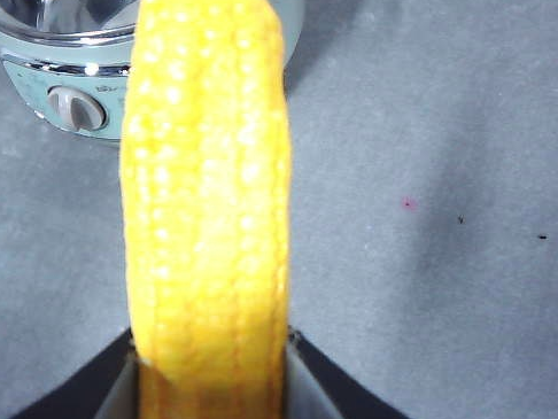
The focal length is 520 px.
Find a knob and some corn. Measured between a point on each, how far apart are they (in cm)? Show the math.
Knob: at (79, 110), depth ≈ 35.0 cm
Corn: at (204, 156), depth ≈ 10.2 cm
Offset in the image plane ≈ 11.5 cm
Depth offset = 35.0 − 10.2 = 24.8 cm
Total distance = √(offset in the image plane² + depth offset²) = √(11.5² + 24.8²) = 27.3 cm
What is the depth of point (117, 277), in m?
0.397
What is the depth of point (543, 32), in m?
0.410
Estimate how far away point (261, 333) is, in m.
0.108
